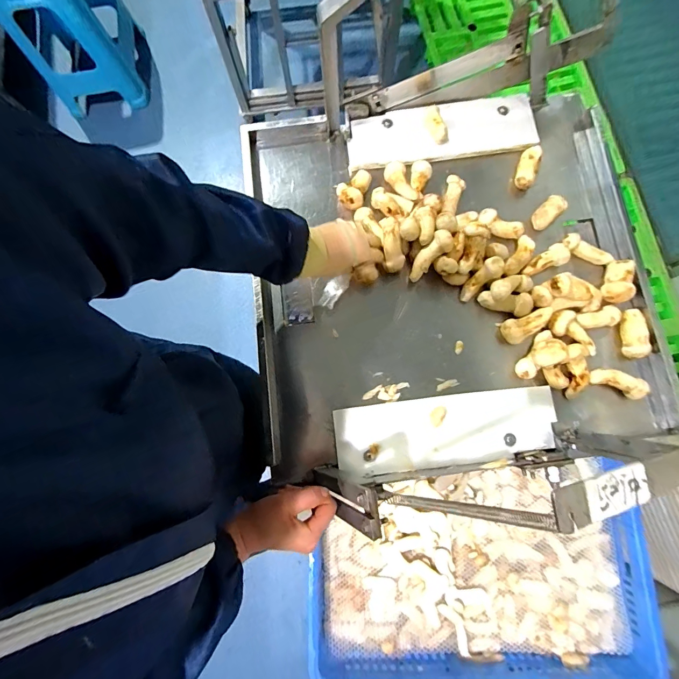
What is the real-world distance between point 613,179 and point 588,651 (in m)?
0.842

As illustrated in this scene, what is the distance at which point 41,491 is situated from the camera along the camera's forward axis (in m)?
0.156

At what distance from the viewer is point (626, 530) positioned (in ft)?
2.211

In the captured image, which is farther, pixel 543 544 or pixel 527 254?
pixel 543 544

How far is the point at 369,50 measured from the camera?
1488 millimetres

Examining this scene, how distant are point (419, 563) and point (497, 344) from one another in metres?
0.455

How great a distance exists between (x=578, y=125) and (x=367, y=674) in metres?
1.019

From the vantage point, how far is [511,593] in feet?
2.292

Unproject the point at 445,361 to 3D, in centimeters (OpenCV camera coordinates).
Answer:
(16.4, 3.4, 56.1)

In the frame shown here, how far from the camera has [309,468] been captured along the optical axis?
20.70 inches

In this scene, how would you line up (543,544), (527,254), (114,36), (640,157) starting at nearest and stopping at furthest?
(527,254)
(543,544)
(640,157)
(114,36)

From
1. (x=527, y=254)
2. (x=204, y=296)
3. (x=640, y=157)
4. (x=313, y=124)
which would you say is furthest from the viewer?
(x=640, y=157)

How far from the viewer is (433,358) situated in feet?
1.853

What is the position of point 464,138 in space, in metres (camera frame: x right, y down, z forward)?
(0.210, -0.339, 0.612)

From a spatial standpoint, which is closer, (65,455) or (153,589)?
(65,455)

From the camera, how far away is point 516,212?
61.0 cm

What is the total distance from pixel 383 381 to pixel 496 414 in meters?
0.169

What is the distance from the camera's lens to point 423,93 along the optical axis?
60.7 cm

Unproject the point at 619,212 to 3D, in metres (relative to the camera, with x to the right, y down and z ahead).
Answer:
(0.451, -0.206, 0.586)

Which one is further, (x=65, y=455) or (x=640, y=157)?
(x=640, y=157)

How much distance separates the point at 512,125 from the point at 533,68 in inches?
3.00

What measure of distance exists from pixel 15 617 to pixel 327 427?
0.411 metres

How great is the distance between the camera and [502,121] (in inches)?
23.99
